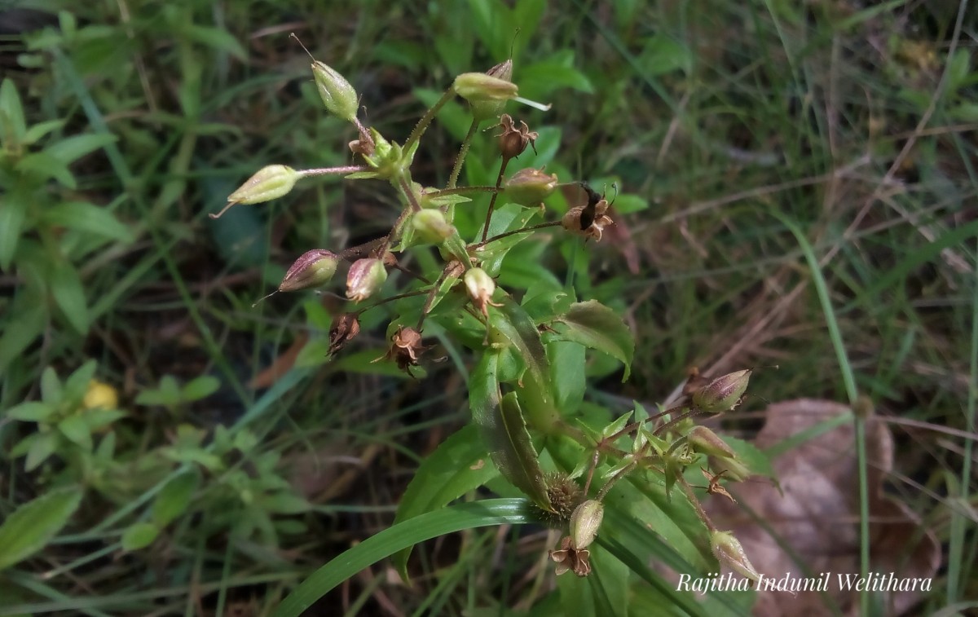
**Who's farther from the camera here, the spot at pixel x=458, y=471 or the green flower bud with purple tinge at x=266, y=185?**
the spot at pixel x=458, y=471

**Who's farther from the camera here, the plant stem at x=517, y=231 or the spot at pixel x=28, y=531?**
the spot at pixel x=28, y=531

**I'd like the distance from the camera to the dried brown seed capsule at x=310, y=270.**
12.6 cm

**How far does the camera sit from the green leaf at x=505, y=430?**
12.8 cm

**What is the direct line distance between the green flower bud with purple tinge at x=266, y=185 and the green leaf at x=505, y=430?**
4.7 cm

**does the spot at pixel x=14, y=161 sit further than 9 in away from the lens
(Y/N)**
N

